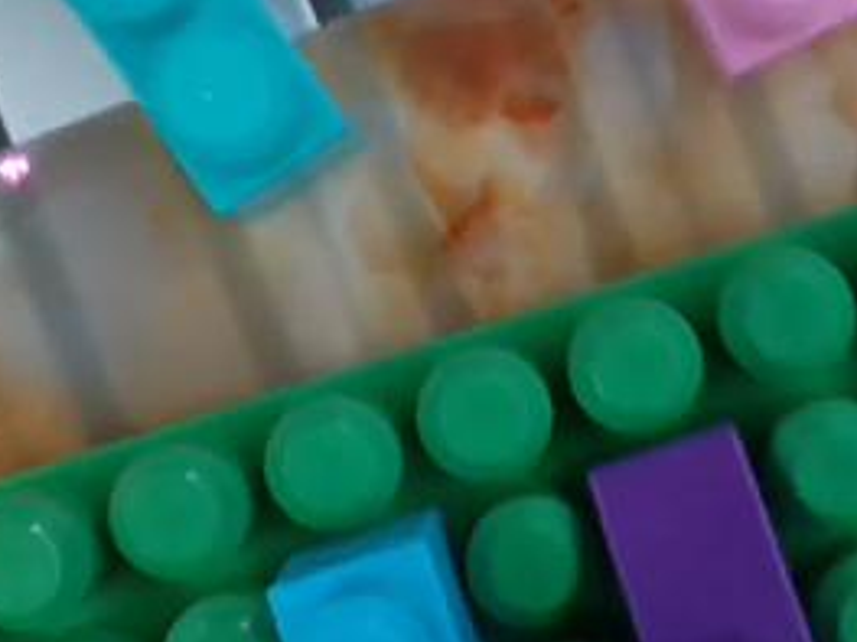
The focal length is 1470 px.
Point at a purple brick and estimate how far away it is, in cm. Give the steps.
Pixel: (676, 496)
Endpoints: (638, 639), (793, 587)
Size in pixels = sqrt((793 - 638)^2 + (639 - 587)^2) = 163 px
True size ≈ 3.1 cm
Depth = focal length * true size / size in pixels = 1470 * 3.1 / 163 = 28.0 cm
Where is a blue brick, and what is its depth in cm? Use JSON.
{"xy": [366, 598], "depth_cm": 26.4}
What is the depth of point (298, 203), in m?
0.33
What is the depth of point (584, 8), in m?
0.33
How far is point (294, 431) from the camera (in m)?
0.29
